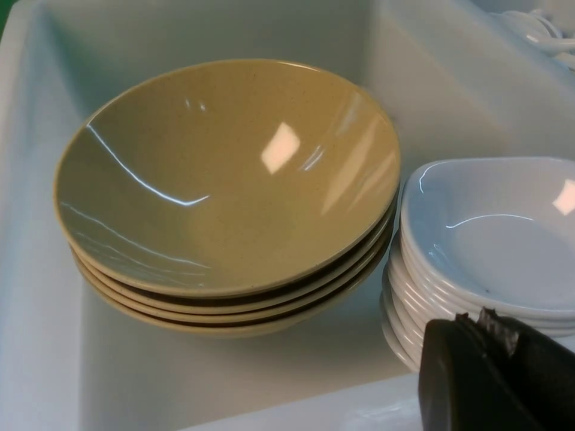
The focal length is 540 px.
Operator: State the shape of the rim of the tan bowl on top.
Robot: Round
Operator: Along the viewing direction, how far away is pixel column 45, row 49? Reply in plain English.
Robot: Approximately 53.9 cm.
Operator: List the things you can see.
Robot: There is a stack of tan bowls and a stack of white dishes in a pale bin, with a dark object at the bottom right and something white at the top right.
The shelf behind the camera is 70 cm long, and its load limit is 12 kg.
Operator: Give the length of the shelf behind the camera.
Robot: The shelf behind the camera is 70 cm long.
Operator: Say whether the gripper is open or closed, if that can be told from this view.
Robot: Can't tell from this view
